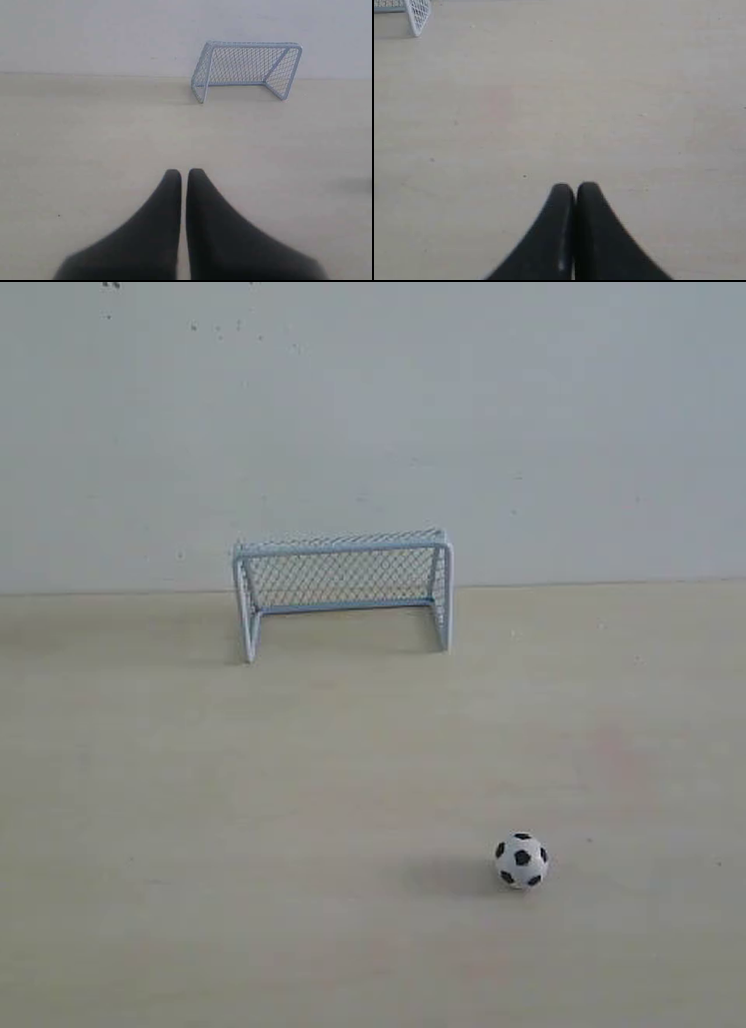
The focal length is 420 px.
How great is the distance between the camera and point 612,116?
1.378ft

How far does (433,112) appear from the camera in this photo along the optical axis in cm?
44.3

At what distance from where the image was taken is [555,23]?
0.584m

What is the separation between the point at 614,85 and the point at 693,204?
0.172 m

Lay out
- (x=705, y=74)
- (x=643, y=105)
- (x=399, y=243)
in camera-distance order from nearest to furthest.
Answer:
(x=399, y=243)
(x=643, y=105)
(x=705, y=74)

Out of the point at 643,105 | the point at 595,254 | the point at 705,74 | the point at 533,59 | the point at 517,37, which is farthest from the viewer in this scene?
the point at 517,37

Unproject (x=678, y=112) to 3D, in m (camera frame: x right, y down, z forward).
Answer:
(0.118, -0.027, 0.420)

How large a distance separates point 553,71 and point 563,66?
0.61 inches

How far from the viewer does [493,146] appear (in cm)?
39.8

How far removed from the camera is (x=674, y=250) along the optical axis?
0.306m

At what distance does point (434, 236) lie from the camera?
1.078 ft

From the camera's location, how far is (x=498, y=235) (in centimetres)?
32.5

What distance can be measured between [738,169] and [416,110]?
316mm

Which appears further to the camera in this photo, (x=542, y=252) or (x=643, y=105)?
(x=643, y=105)

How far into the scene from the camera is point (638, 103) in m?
0.436

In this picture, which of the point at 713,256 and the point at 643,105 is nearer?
the point at 713,256

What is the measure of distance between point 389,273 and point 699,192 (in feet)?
0.773

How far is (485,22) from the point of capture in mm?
597

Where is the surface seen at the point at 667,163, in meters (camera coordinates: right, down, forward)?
(0.094, 0.020, 0.369)

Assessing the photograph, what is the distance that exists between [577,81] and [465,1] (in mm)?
291

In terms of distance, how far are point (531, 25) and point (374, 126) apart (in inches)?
9.99

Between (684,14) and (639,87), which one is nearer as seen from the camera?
(639,87)

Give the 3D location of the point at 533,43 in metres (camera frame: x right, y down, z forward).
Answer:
(-0.035, -0.124, 0.542)
